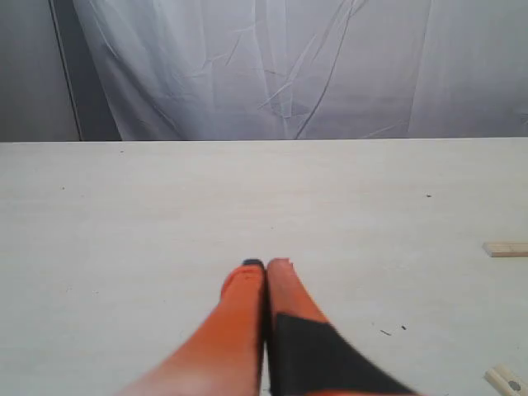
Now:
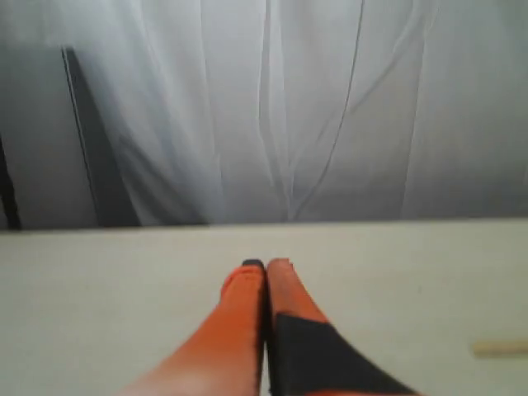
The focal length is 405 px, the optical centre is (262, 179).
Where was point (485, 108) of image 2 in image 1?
[504, 17]
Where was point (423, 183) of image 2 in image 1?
[430, 104]
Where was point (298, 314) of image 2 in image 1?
on the gripper
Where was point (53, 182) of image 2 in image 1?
[28, 92]
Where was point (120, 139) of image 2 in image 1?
[101, 44]
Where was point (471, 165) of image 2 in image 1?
[483, 84]
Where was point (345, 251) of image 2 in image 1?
[345, 159]
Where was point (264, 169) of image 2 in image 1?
[259, 83]
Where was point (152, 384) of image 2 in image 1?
on the gripper
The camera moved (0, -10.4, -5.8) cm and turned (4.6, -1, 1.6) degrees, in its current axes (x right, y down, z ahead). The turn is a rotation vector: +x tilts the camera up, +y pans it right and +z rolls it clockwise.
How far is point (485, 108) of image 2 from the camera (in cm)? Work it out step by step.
Match in image 1: (504, 17)
Lens distortion: small
Without the rotation = (504, 17) rotated by (-4.6, 1, -1.6) degrees = (502, 46)
Shift in y = 46 − 108 = -62 px
Pixels from centre = 46 − 179 = -133 px
Depth = (focal length × move down − pixels from centre × move ahead) ÷ shift = (405 × (-10.4) − (-133) × (-5.8)) ÷ (-62) = (-4212 − 771.4) ÷ (-62) = -4983.4 ÷ (-62) = 80.4 cm
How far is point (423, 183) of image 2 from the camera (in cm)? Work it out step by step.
Match in image 1: (430, 104)
Lens distortion: small
Without the rotation = (430, 104) rotated by (-4.6, 1, -1.6) degrees = (435, 132)
Shift in y = 132 − 183 = -51 px
Pixels from centre = 132 − 179 = -47 px
Depth = (focal length × move down − pixels from centre × move ahead) ÷ shift = (405 × (-10.4) − (-47) × (-5.8)) ÷ (-51) = (-4212 − 272.6) ÷ (-51) = -4484.6 ÷ (-51) = 87.9 cm
